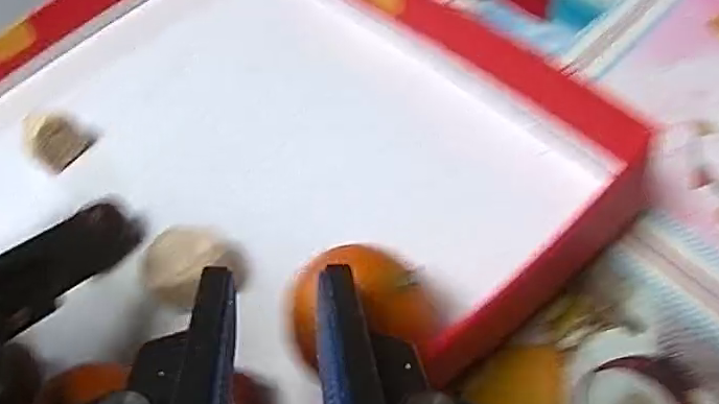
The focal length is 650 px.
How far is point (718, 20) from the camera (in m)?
0.209
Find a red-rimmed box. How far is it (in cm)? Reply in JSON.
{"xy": [297, 63], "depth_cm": 25.3}
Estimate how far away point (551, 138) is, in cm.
18.3
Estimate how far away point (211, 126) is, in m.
0.242
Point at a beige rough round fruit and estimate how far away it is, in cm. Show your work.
Pixel: (175, 260)
Opposite edges: (145, 287), (227, 241)
Span in the image = √((227 - 145)² + (287 - 241)²) = 94 px
True span ≈ 2.7 cm
Depth = focal length × true span / span in the image = 650 × 2.7 / 94 = 18.7 cm
